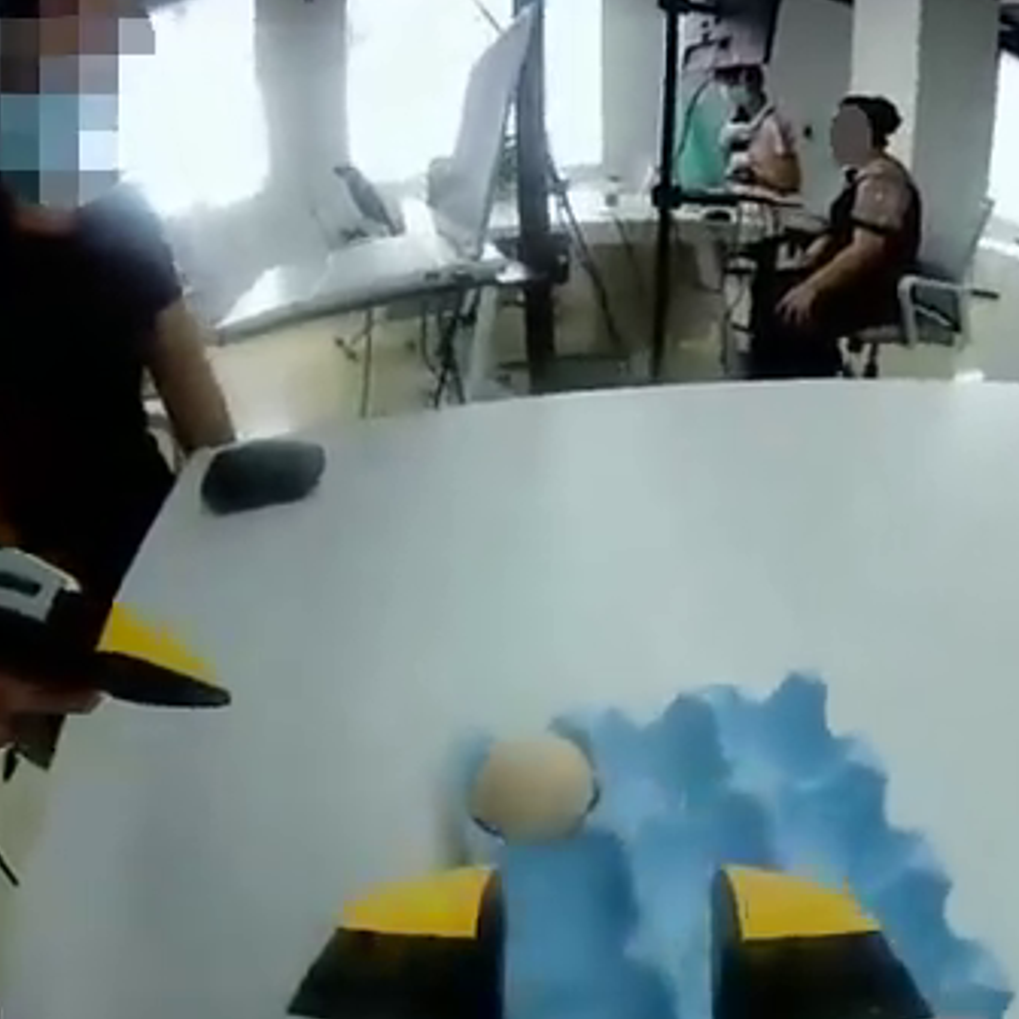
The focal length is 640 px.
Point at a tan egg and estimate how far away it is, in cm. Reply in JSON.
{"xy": [533, 795], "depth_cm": 19.0}
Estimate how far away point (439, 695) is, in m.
0.284
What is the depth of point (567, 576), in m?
0.354
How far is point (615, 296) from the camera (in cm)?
188.8
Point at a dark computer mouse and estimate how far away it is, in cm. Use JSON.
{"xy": [272, 469], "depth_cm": 41.3}
